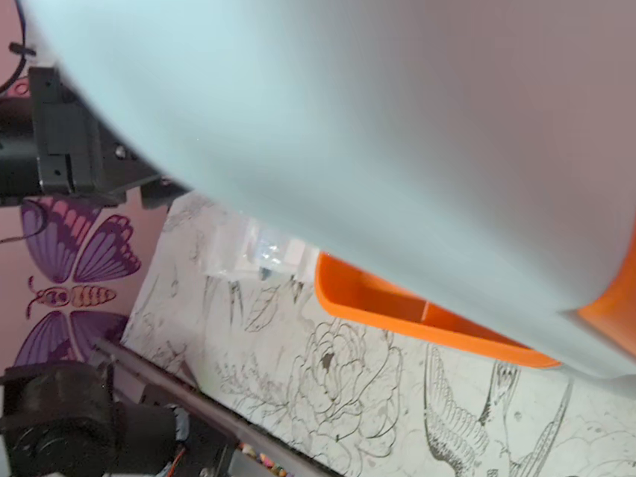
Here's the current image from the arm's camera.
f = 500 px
camera to the point at column 66, row 418 distance pls
Round it.

~47 centimeters.

What's the camera-distance offset of the point at column 366, row 352 beyond the point at column 610, row 318? Round it.

~34 centimeters.

What's the z-distance of the point at column 24, row 317 from the camera? Round it.

~80 centimeters.

So how far away from us is the point at column 27, row 392 in this picture? Round it.

~49 centimeters.

